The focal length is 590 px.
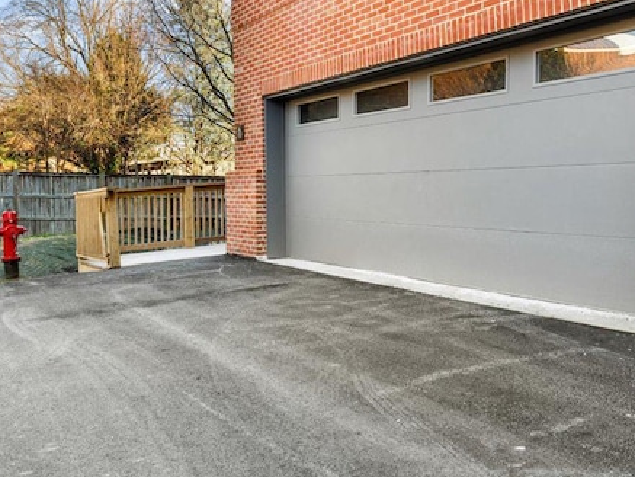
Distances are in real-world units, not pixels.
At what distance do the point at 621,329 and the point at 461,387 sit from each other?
188 cm

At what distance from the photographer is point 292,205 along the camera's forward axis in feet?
29.0

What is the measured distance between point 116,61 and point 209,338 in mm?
17802

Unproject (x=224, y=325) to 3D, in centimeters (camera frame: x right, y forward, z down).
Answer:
(-80, 501, 73)

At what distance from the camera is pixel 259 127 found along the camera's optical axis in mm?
8681

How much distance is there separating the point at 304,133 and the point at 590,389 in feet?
19.0

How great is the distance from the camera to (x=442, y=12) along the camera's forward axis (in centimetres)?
595

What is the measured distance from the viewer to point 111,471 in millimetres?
2457

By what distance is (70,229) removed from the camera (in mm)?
16677

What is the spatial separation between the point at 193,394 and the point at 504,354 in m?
2.10

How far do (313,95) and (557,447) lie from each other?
6.31m

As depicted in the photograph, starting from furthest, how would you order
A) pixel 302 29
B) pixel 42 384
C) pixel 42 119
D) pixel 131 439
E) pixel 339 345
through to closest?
pixel 42 119
pixel 302 29
pixel 339 345
pixel 42 384
pixel 131 439

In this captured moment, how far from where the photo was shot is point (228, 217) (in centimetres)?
940

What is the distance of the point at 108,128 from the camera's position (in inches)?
776

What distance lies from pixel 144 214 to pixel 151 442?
7.72 m

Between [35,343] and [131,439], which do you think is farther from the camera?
[35,343]

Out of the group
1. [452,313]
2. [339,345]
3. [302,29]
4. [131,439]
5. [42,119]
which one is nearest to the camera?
[131,439]

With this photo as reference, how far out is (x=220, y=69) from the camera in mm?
18771

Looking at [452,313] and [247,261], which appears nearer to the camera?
[452,313]

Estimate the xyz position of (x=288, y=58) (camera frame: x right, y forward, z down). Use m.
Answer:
(-0.41, 8.06, -2.48)

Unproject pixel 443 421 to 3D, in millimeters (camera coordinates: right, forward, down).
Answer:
(616, 3001, 895)

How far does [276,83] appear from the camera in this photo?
8.28m
